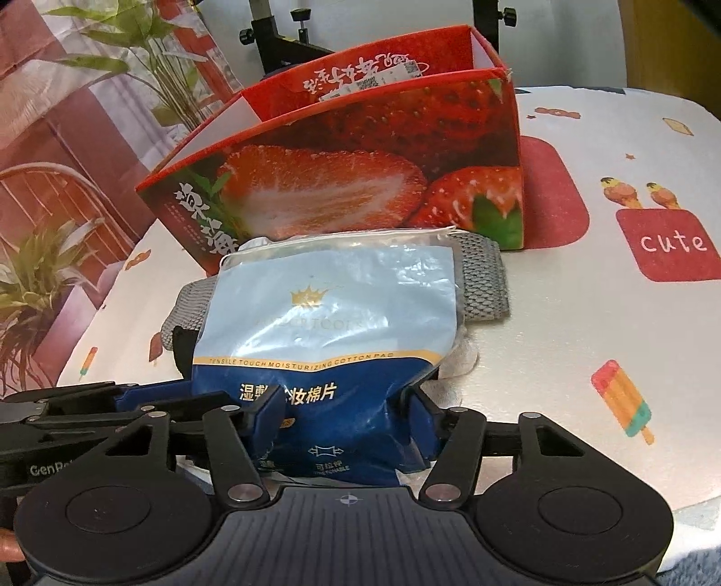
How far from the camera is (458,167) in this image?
0.570ft

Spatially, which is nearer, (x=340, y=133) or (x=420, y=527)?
(x=420, y=527)

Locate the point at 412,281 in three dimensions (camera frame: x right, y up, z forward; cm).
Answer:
(3.4, 1.6, 16.4)

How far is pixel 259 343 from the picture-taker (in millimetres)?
168

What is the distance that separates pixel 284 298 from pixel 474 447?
131mm

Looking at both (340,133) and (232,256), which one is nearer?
(340,133)

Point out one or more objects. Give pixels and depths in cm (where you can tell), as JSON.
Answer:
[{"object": "red strawberry box", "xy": [361, 180], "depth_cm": 20.0}, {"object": "soft blue-and-white cotton pad bag", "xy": [334, 306], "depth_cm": 16.6}, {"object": "grey mesh cloth", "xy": [485, 279]}]

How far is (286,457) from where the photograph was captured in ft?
0.448

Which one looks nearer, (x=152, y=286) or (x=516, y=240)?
(x=516, y=240)

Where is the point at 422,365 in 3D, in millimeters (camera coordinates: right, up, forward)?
(33, -21, 138)

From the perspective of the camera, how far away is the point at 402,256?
0.571ft

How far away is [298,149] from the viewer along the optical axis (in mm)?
189

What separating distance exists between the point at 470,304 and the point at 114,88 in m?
0.697

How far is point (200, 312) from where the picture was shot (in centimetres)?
26.7

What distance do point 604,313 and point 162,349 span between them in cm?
37.5

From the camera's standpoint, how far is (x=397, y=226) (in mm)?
225

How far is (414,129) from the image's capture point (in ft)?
0.526

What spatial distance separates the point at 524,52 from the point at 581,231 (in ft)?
3.370
